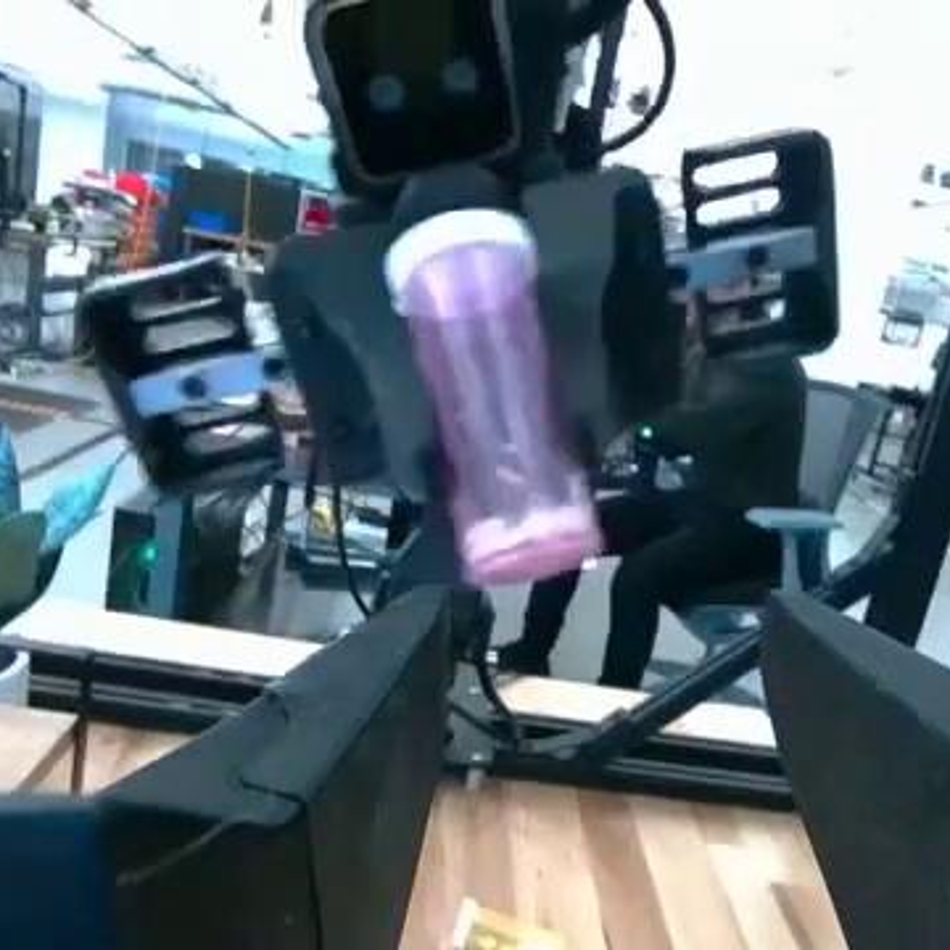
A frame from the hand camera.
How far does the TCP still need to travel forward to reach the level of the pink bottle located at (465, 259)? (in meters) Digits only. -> 0.05
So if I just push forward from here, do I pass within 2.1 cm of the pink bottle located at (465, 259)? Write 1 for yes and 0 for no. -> 0
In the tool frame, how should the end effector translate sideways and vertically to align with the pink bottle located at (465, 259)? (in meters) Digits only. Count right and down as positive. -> [-0.02, -0.04]
